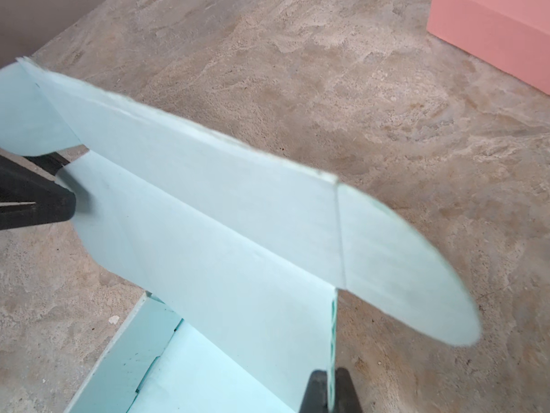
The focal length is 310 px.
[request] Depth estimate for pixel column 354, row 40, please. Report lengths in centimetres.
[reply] approximately 31.8 centimetres
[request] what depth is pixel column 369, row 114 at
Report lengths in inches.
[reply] approximately 10.8 inches
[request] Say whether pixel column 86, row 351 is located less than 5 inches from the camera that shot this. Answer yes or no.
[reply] no
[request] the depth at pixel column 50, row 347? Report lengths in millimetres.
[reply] approximately 287 millimetres
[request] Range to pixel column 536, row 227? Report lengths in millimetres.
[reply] approximately 191 millimetres
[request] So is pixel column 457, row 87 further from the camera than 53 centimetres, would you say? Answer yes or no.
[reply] no
